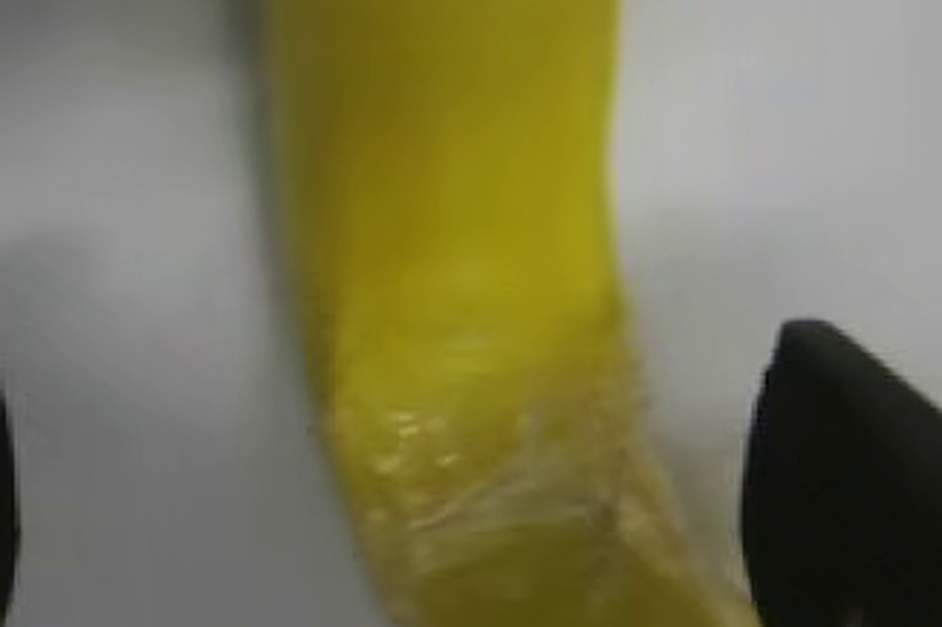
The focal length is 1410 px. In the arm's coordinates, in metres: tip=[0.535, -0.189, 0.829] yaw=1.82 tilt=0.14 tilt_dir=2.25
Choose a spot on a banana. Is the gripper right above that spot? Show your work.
Banana: at (472, 293)
Where the gripper would land: (370, 370)
Offset right in the image ≈ 0.010 m
Offset up in the image ≈ 0.007 m
Image right, in the arm's axes = (cos(yaw), sin(yaw)) = (cos(1.82), sin(1.82)) = (-0.247, 0.969)
Image up, in the arm's axes = (-sin(yaw), cos(yaw)) = (-0.969, -0.247)
Move = offset right × image right + offset up × image up = 0.010 × (-0.247, 0.969) + 0.007 × (-0.969, -0.247) = (-0.009, 0.008) m
New position = tip + move = (0.535, -0.189) + (-0.009, 0.008) = (0.526, -0.181) m
Length of the move = √((-0.009)² + 0.008²) = 0.012 m
Lined up (within 0.02 m)? 0.012 < 0.02, so yes
